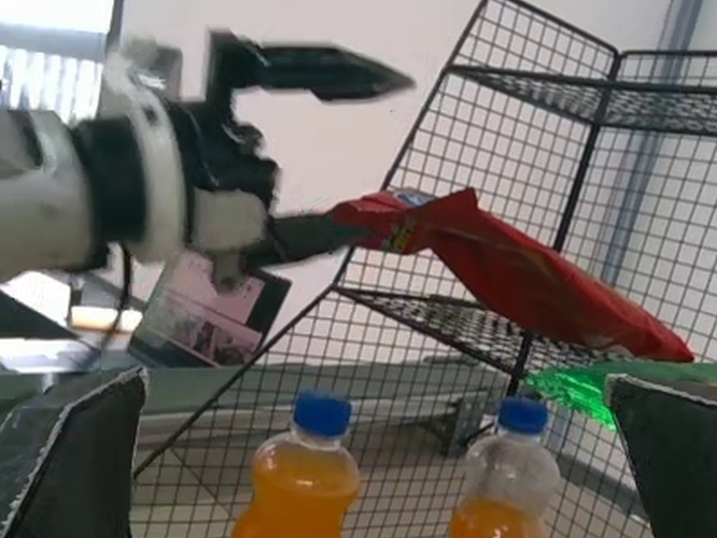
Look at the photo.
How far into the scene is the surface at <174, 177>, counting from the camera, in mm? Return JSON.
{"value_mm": 253}

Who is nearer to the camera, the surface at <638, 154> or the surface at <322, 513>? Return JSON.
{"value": "surface at <322, 513>"}

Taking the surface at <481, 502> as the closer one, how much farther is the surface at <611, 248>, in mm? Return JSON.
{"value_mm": 455}

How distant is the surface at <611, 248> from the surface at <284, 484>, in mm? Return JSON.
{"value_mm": 640}

